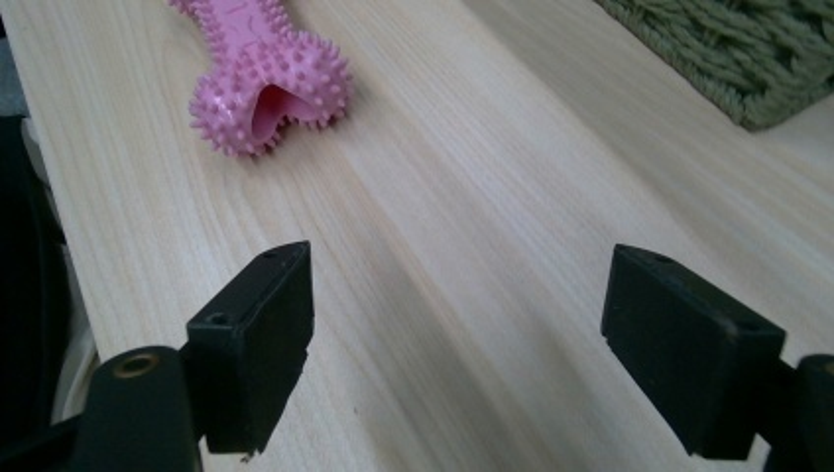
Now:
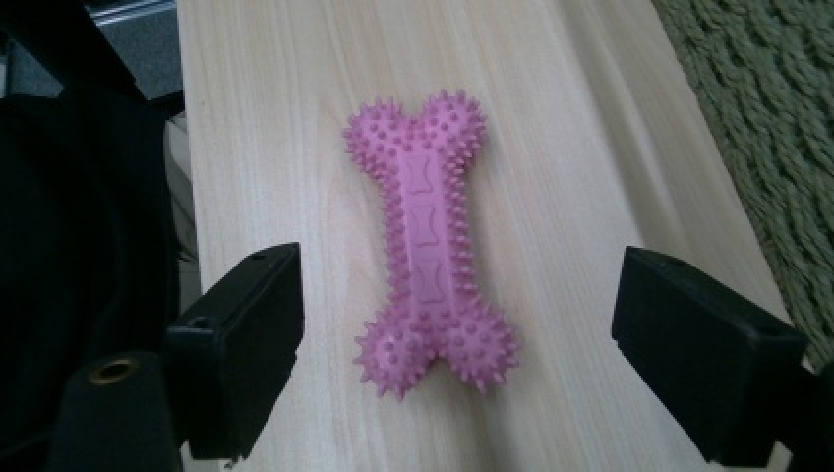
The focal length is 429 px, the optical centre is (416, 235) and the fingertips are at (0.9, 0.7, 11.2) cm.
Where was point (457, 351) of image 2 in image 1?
[285, 75]
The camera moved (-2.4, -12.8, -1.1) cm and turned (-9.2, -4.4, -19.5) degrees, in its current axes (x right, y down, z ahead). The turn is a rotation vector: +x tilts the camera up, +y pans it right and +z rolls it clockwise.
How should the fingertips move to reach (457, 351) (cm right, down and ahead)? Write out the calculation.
In image 1: (285, 75)
Lens distortion: small
Without the rotation = (285, 75) rotated by (9.2, 4.4, 19.5) degrees = (387, -37)
Disparity in y = -37 − 351 = -388 px
Pixels from centre = -37 − 235 = -272 px
Depth = (focal length × move down − pixels from centre × move ahead) ÷ disparity = (429 × (-12.8) − (-272) × (-1.1)) ÷ (-388) = (-5491.2 − 299.2) ÷ (-388) = -5790.4 ÷ (-388) = 14.9 cm
Right of the camera = (x − centre x) × depth ÷ focal length = (457 − 416) × 14.9 ÷ 429 = 1.4 cm
Down from the camera = (y − centre y) × depth ÷ focal length = (351 − 235) × 14.9 ÷ 429 = 4.0 cm
Offset = (right, down, depth) − fingertips = (1.4, 4.0, 14.9) − (0.9, 0.7, 11.2) = (0.5, 3.3, 3.7) cm
Between the fingers? no
